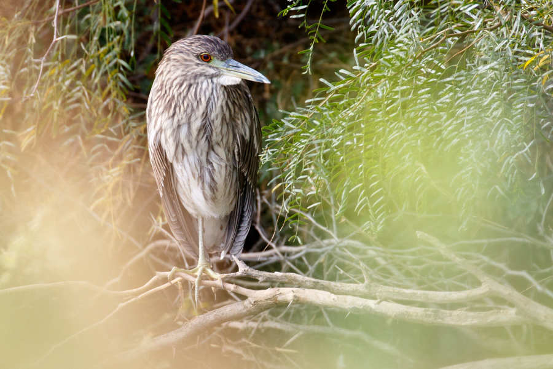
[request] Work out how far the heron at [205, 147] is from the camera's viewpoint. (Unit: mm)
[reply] Depth: 1099 millimeters.
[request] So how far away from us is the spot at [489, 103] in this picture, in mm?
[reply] 798 millimeters or so.
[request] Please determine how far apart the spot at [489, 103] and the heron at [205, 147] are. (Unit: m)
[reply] Somewhere around 0.462 meters.
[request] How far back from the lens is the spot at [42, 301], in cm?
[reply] About 111.8 centimeters.
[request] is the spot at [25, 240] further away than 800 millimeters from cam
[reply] Yep.
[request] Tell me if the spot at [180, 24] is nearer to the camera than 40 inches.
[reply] Nope.
